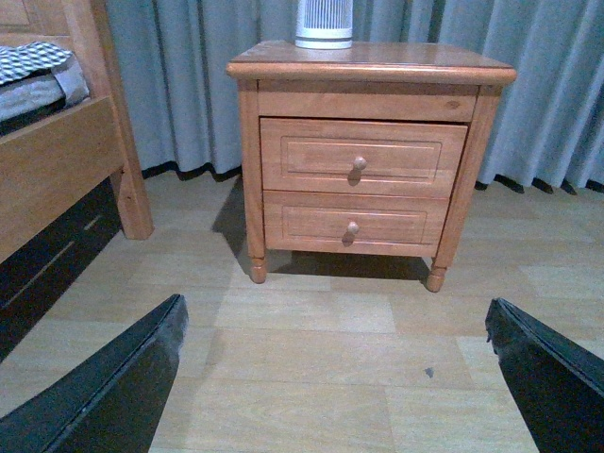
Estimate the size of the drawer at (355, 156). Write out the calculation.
Physical span: about 35.7 cm
Edge pixels: (261, 153), (458, 161)
Span in the image = sqrt((458 - 261)^2 + (161 - 153)^2) = 197 px
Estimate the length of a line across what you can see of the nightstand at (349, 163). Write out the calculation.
Physical span: about 42.6 cm
Edge pixels: (243, 158), (477, 170)
Span in the image = sqrt((477 - 243)^2 + (170 - 158)^2) = 234 px
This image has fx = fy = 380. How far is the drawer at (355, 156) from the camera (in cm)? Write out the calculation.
Distance from the camera = focal length * physical span / span in the image = 380 * 35.7 / 197 = 68.9 cm
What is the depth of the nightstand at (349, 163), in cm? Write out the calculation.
Distance from the camera = focal length * physical span / span in the image = 380 * 42.6 / 234 = 69.2 cm
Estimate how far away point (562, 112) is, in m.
1.140
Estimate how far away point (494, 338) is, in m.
0.100
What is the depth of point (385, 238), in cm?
77.2
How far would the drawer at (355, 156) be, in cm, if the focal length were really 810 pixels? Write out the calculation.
Distance from the camera = focal length * physical span / span in the image = 810 * 35.7 / 197 = 146.8 cm
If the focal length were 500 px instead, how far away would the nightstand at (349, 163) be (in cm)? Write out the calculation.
Distance from the camera = focal length * physical span / span in the image = 500 * 42.6 / 234 = 91.0 cm
